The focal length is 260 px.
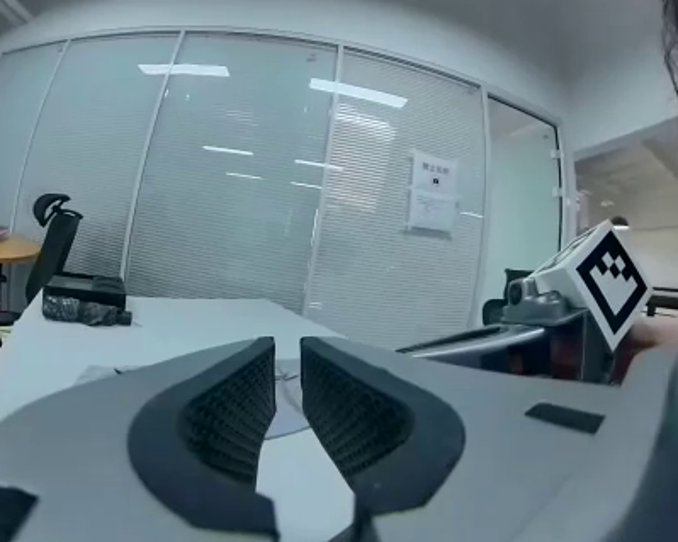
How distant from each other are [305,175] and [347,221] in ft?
1.166

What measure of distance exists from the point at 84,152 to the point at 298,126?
4.641ft

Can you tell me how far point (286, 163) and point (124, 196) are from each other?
99.7cm

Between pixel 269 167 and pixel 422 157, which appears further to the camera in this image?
pixel 422 157

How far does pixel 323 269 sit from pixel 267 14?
1.747 m

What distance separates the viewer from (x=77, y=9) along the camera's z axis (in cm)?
67.5

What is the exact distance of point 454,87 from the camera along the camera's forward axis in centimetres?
151.0

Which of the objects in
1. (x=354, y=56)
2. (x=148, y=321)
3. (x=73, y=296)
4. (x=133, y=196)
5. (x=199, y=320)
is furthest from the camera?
(x=354, y=56)

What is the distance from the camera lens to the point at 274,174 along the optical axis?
1315mm

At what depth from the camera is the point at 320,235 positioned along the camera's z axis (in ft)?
4.669

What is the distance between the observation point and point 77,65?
83.9 cm

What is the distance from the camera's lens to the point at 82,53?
82.7 centimetres

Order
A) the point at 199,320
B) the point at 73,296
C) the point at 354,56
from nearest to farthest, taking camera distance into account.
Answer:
1. the point at 73,296
2. the point at 199,320
3. the point at 354,56

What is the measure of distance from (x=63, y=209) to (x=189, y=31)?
1.400 metres

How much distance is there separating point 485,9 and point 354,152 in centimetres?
201.0

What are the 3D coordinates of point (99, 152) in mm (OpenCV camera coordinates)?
(-1458, -679, 1030)

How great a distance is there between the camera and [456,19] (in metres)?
1.441

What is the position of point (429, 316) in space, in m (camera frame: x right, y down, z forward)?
(0.565, 0.295, 1.657)

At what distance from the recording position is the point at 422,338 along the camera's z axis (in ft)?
5.465

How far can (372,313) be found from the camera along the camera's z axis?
1.558 meters

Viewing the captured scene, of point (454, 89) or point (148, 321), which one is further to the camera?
point (454, 89)

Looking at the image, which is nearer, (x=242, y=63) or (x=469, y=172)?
(x=242, y=63)

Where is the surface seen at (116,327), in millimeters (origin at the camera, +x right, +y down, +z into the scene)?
(-606, 191, 564)
